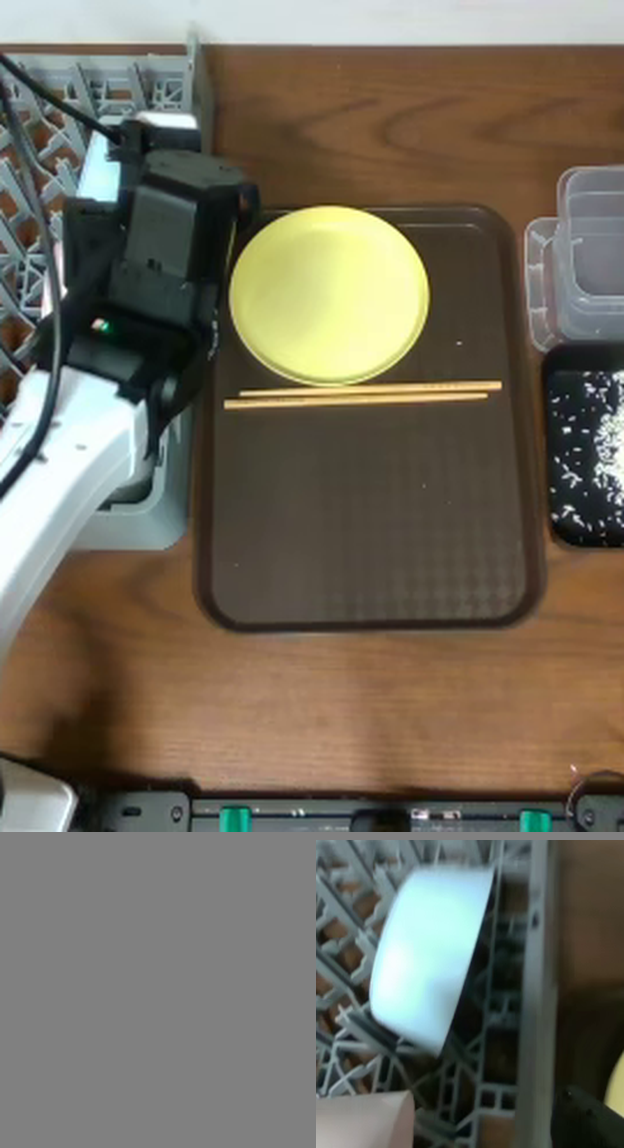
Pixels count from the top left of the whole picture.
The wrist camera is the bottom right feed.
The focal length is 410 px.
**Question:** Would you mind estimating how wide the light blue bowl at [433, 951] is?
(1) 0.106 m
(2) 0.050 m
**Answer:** (2) 0.050 m

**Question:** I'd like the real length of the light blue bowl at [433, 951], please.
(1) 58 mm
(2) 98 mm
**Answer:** (2) 98 mm

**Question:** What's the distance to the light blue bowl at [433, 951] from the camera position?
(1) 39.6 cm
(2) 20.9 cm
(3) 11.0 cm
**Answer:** (2) 20.9 cm

